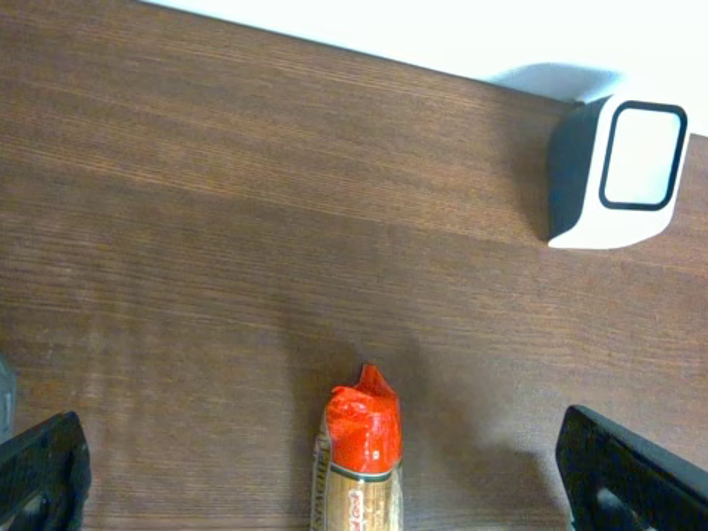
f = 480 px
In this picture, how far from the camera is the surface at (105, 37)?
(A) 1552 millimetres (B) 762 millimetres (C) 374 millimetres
C
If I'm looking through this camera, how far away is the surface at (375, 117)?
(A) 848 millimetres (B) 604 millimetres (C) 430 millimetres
C
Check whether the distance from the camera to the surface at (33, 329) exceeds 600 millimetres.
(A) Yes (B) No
B
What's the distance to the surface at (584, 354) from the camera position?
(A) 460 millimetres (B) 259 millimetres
A
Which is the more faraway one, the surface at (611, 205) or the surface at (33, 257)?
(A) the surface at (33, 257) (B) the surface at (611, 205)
B
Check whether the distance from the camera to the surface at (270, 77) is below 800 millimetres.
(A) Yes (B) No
A
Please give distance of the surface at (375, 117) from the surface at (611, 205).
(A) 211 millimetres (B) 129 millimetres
A
